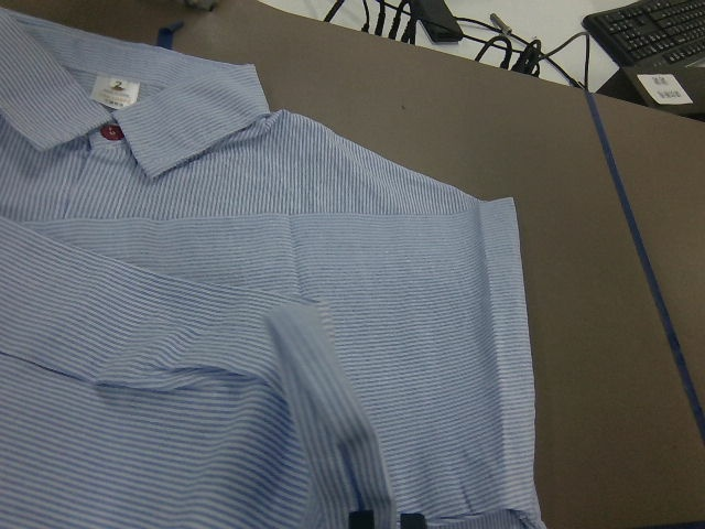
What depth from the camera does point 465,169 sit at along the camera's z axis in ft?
1.333

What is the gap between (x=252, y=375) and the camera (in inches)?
10.64

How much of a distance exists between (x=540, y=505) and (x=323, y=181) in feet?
0.798

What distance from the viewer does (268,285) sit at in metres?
0.302

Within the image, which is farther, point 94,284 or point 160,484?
point 94,284

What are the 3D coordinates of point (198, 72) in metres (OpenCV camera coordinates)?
(-0.107, -0.135, 0.355)

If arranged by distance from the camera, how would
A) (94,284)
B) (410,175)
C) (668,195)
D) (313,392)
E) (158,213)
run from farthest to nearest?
(668,195) > (410,175) > (158,213) > (94,284) > (313,392)

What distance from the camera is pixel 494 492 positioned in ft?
0.862

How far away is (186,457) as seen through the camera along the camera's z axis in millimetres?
242

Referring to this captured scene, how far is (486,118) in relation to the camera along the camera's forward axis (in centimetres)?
44.4

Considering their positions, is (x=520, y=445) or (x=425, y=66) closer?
(x=520, y=445)

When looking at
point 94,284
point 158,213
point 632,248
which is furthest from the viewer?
point 632,248

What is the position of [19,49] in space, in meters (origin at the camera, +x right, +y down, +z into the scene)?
(-0.203, -0.133, 0.310)

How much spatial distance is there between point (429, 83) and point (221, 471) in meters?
0.346

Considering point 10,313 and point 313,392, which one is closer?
point 313,392

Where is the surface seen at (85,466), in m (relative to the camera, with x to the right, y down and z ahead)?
(-0.118, 0.088, 0.225)

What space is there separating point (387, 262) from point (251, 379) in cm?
12.1

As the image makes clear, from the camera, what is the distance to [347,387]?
0.190 m

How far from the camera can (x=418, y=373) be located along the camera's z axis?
311 mm

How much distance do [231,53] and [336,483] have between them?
1.036 ft

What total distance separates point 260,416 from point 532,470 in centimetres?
15.4

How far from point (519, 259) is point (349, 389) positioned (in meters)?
0.210

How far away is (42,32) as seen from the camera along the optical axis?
32.7cm
